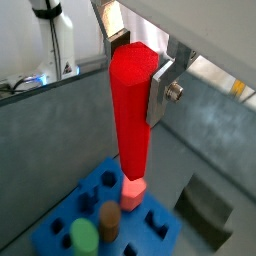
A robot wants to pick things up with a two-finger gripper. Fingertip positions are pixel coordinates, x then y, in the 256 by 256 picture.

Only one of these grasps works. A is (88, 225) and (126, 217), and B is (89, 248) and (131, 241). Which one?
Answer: A

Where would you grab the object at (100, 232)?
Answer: [[93, 220], [123, 227]]

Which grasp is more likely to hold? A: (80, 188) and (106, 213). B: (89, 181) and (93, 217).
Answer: B

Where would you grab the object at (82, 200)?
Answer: [[71, 196], [104, 194]]

